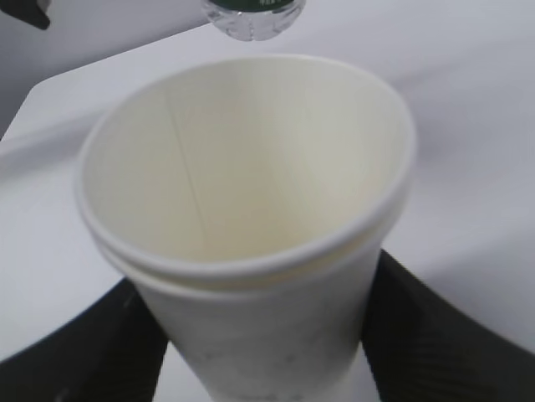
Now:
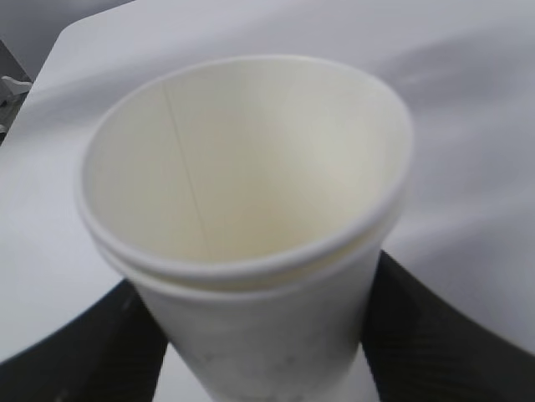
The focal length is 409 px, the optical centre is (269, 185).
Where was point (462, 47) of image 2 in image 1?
[394, 88]
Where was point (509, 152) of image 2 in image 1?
[434, 169]
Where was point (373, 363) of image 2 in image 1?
on the gripper
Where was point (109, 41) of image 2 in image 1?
[78, 95]
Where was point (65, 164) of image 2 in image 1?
[36, 206]
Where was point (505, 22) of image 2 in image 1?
[429, 67]
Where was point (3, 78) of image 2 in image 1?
out of view
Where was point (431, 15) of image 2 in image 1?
[369, 64]
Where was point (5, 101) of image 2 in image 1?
out of view
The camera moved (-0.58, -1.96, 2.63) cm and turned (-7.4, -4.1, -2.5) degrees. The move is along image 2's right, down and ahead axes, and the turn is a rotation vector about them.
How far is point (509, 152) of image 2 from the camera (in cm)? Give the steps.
Match in image 1: (434, 169)
Lens distortion: small
Without the rotation = (434, 169) rotated by (7.4, 4.1, 2.5) degrees = (473, 122)
Shift in x = 473 - 509 = -36 px
Pixels from centre = 473 - 269 = 204 px
Depth = (focal length * move right - pixels from centre * move ahead) / shift = (409 * (-0.58) - 204 * 2.63) / (-36) = (-237.22 - 536.52) / (-36) = -773.74 / (-36) = 21.5 cm
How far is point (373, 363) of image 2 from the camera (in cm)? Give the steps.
Match in image 1: it moves with the camera, so can't triangulate
Depth: about 10.5 cm
